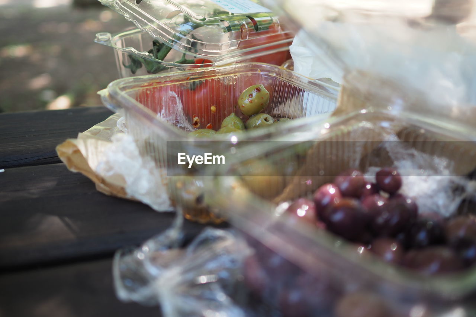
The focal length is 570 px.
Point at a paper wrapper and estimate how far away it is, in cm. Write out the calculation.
Position in the image: (116, 164)
Edge pixels: (67, 139), (172, 209)
Size in the image = sqrt((172 - 67)^2 + (209 - 139)^2) = 126 px
True size ≈ 7.7 cm
Distance = focal length * true size / size in the image = 570 * 7.7 / 126 = 34.8 cm
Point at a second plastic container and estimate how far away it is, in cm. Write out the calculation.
Position in the image: (209, 108)
Edge pixels: (131, 133), (336, 89)
Size in the image = sqrt((336 - 131)^2 + (133 - 89)^2) = 210 px
True size ≈ 15.2 cm
Distance = focal length * true size / size in the image = 570 * 15.2 / 210 = 41.3 cm
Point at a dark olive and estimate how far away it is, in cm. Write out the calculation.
Position in the image: (433, 260)
Edge pixels: (404, 259), (462, 262)
Size in the image = sqrt((462 - 404)^2 + (262 - 259)^2) = 58 px
True size ≈ 2.8 cm
Distance = focal length * true size / size in the image = 570 * 2.8 / 58 = 27.5 cm
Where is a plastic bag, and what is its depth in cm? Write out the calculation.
Position in the image: (312, 59)
Edge pixels: (292, 42), (339, 83)
Size in the image = sqrt((339 - 292)^2 + (83 - 42)^2) = 62 px
True size ≈ 4.9 cm
Distance = focal length * true size / size in the image = 570 * 4.9 / 62 = 45.0 cm
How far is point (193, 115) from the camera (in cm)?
43.9
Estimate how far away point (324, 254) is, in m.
0.252
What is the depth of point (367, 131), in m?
0.346
